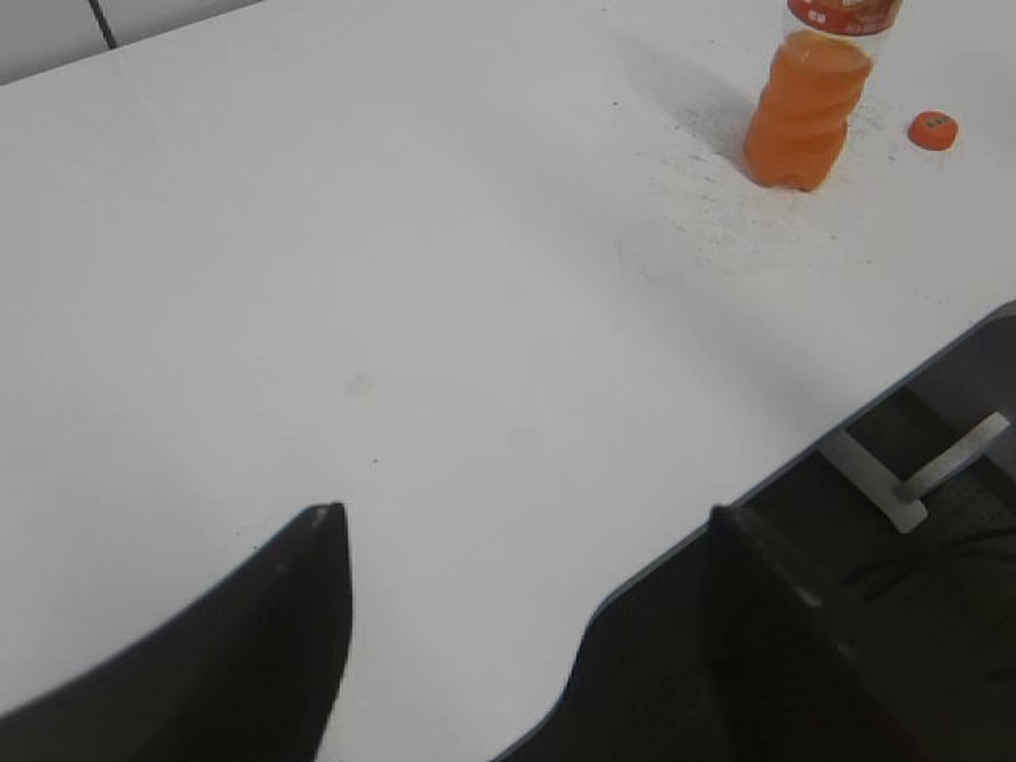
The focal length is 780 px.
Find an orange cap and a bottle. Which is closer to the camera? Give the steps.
Orange cap: pixel (932, 130), depth ≈ 57.9 cm
Bottle: pixel (823, 62), depth ≈ 48.2 cm
Compare the depths: 48.2 < 57.9
Closer to the camera: bottle
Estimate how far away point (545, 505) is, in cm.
39.8
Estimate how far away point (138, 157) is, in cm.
57.5
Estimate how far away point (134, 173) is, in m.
0.563
